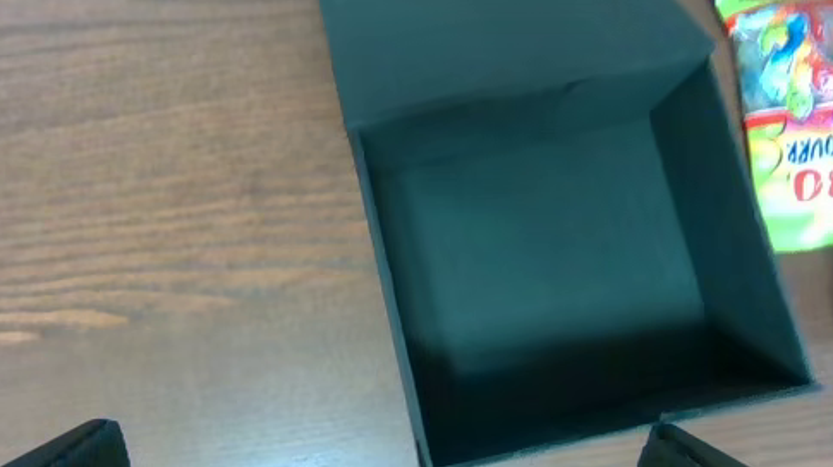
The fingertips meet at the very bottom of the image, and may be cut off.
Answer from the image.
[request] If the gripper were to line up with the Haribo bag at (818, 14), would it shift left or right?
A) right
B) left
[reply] A
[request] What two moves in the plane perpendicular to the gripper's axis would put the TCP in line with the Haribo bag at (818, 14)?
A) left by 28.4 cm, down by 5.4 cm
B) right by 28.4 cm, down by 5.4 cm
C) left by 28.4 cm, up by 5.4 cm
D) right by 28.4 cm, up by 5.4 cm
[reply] D
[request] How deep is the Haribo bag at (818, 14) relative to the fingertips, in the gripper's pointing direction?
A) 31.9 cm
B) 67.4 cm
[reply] A
